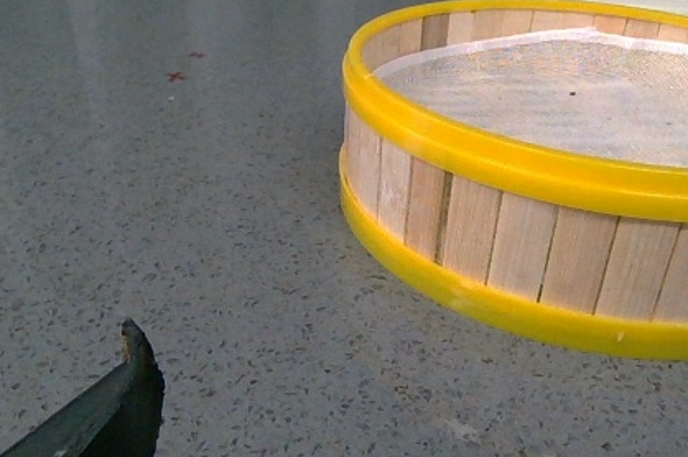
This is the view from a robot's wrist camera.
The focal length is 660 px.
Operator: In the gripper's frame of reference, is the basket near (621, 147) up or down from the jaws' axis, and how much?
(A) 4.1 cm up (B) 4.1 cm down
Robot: (B) 4.1 cm down
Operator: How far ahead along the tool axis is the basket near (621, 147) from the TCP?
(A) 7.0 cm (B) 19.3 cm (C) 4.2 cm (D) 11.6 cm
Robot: (B) 19.3 cm
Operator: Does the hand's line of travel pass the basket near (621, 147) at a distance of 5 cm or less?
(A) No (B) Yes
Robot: (A) No
